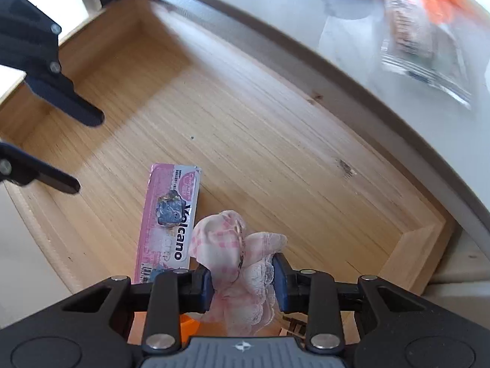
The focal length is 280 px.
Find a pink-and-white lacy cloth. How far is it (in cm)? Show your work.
Position in the image: (236, 258)
Opposite edges: (224, 322), (242, 218)
Apparent span = √((242 - 224)² + (322 - 218)²) = 106 px
Real span ≈ 4.9 cm
Depth = focal length × real span / apparent span = 280 × 4.9 / 106 = 12.9 cm
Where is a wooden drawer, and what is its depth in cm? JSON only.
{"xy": [179, 97], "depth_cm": 27.6}
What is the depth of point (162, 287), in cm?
8.2
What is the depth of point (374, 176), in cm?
23.2
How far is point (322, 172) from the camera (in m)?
0.25
